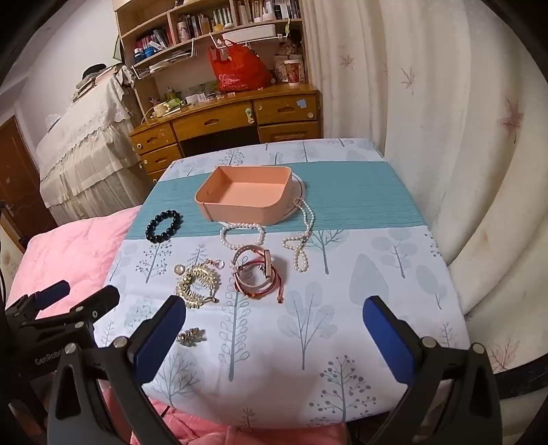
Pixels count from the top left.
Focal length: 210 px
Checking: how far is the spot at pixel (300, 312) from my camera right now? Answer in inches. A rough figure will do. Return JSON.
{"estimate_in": 10}

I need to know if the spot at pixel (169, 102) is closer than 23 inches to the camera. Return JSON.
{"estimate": false}

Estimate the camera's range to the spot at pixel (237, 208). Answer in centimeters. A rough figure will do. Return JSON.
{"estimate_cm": 36}

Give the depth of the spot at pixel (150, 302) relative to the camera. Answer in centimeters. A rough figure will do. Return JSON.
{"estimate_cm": 30}

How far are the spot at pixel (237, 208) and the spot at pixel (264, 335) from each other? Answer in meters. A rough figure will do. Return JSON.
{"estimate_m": 0.21}

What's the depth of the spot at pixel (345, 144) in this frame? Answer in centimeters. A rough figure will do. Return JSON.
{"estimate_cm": 55}

